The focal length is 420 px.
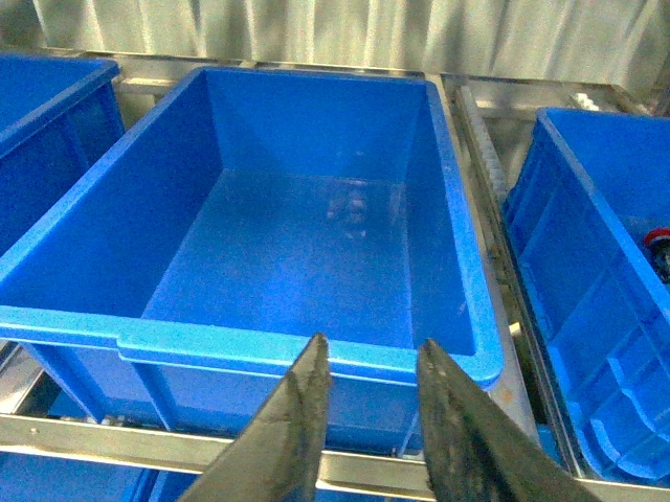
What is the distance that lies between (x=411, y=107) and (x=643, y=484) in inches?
21.51

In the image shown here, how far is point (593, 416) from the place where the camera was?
358mm

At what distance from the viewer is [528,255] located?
0.539 meters

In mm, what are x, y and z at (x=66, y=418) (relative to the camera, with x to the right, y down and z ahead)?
(-236, 141, 364)

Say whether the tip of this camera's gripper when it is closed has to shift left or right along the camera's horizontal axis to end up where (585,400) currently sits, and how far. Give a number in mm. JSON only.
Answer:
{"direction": "right", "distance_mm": 217}

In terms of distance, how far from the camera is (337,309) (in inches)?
19.96

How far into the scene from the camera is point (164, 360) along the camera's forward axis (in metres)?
0.247

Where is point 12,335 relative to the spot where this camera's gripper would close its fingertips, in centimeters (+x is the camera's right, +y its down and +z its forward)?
(-21.1, 2.7, 15.7)

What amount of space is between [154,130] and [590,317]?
19.70 inches

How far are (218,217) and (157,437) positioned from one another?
354 millimetres

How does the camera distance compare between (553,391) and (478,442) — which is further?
(553,391)

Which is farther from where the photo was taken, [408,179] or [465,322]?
[408,179]

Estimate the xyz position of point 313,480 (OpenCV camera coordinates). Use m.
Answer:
(-0.004, 0.044, 0.082)

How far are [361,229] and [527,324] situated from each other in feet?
0.870

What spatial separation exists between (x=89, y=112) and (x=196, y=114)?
5.90 inches

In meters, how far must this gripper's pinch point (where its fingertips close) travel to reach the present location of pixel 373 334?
0.387

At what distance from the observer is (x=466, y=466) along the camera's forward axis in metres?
0.073

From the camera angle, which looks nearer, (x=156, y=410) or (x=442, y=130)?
(x=156, y=410)

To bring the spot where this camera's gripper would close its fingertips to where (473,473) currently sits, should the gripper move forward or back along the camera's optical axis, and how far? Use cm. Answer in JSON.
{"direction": "back", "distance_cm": 3.0}

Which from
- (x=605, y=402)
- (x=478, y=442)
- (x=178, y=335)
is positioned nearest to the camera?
(x=478, y=442)

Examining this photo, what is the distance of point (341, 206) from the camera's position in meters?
0.673

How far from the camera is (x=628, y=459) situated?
33.1 centimetres

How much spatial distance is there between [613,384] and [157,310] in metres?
0.462

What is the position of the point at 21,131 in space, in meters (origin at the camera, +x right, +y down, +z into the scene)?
(-0.349, -0.141, 0.461)

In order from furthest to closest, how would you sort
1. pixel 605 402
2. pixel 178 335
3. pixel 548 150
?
pixel 548 150
pixel 605 402
pixel 178 335

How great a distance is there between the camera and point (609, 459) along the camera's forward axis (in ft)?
1.085

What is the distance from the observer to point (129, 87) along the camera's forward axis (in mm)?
973
